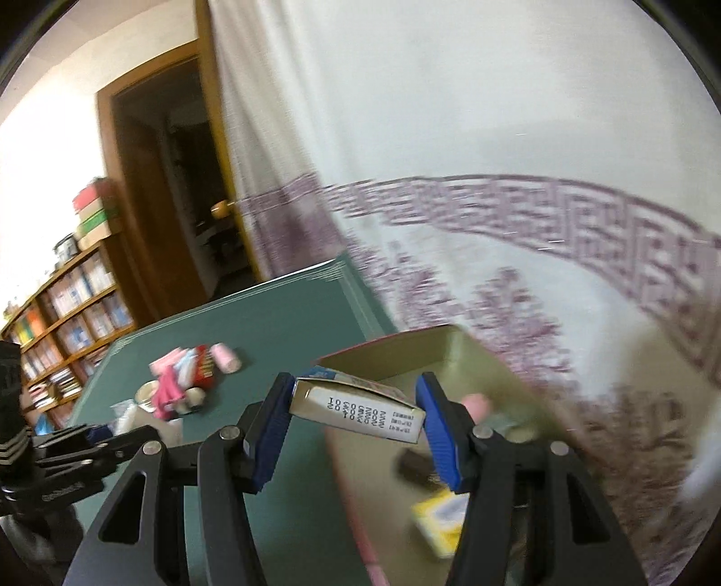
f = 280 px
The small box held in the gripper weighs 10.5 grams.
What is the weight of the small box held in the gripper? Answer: 10.5 grams
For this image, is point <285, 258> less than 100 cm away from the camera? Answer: yep
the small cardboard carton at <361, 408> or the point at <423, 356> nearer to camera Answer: the small cardboard carton
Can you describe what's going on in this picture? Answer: A black gripper with blue pads holds a small printed box over an open bin of assorted items on a green table, with a second robot arm, a bookshelf, a doorway and a patterned curtain also in view.
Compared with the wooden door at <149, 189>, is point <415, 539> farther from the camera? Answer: nope
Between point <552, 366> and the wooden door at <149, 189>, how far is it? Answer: 230.5 cm
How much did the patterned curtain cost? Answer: The photo doesn't show what the curtain cost.
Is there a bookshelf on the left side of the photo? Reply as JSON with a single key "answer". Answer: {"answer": "yes"}
